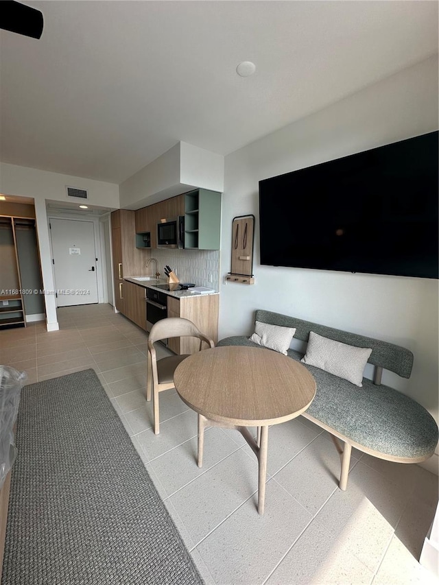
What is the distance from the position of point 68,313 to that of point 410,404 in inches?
247

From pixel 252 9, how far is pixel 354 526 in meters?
2.89

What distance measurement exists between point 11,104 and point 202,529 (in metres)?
3.60

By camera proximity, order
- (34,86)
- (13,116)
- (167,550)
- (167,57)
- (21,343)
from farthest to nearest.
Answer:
(21,343), (13,116), (34,86), (167,57), (167,550)

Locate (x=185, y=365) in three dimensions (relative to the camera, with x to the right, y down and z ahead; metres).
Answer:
(-0.23, 0.50, 1.57)

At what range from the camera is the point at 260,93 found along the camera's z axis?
1869 mm

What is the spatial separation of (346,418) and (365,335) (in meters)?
0.76

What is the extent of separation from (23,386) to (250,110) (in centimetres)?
361

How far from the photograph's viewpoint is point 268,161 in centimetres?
256

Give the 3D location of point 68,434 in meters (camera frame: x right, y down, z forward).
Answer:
(-1.25, 1.17, 1.92)

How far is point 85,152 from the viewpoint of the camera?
3.09 meters

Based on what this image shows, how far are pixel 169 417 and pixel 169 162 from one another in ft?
9.61

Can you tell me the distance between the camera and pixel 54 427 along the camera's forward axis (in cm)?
199

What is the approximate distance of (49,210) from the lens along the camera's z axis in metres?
5.29

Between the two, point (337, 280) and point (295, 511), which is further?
point (337, 280)

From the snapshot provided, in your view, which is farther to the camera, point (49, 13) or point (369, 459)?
point (369, 459)

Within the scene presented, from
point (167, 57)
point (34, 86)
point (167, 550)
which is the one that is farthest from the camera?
point (34, 86)

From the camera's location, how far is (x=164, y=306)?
3.37 metres

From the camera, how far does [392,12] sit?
123 centimetres

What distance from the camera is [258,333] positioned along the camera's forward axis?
8.23ft

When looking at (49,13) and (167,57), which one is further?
(167,57)

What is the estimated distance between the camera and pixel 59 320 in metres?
4.96

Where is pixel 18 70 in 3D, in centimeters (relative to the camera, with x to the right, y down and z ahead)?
(-149, -164, 172)
